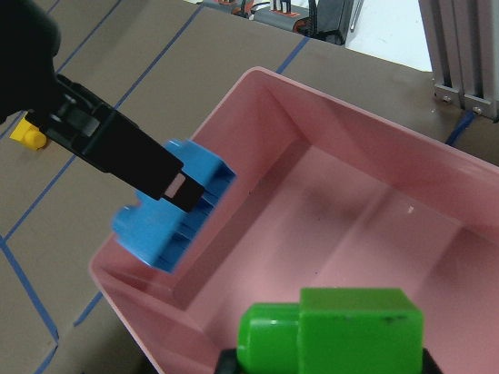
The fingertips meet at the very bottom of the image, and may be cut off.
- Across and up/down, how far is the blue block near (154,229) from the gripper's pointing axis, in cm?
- Left by 11cm and up by 3cm
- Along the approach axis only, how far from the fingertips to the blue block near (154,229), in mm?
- 150mm
